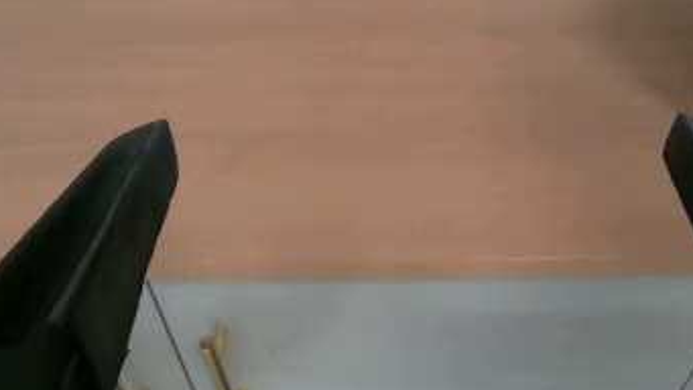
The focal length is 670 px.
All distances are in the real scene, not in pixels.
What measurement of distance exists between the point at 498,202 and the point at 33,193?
0.31 m

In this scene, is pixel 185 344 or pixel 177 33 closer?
pixel 185 344

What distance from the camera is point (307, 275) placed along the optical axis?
1.256ft

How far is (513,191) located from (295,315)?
0.523ft

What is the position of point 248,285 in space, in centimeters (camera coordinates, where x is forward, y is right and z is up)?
(38.7, -5.7, -5.2)

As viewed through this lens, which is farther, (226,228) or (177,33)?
(177,33)

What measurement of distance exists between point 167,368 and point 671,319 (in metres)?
0.34

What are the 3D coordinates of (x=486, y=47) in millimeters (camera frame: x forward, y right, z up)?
(532, 115, 122)

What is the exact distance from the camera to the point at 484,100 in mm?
485

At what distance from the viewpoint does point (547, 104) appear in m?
0.48

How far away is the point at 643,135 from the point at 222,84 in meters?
0.32

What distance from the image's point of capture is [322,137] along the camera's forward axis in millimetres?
465

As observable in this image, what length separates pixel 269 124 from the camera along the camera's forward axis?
478 mm

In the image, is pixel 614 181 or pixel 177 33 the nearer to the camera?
pixel 614 181

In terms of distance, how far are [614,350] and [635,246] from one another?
0.320 feet

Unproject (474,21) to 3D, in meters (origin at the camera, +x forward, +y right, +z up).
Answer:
(0.561, 0.111, 0.152)

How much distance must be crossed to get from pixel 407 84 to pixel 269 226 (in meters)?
0.17

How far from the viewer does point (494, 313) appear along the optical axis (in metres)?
0.41

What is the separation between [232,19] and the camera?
578 mm

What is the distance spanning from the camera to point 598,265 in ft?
1.24

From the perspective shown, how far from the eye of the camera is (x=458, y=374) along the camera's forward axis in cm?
47.5
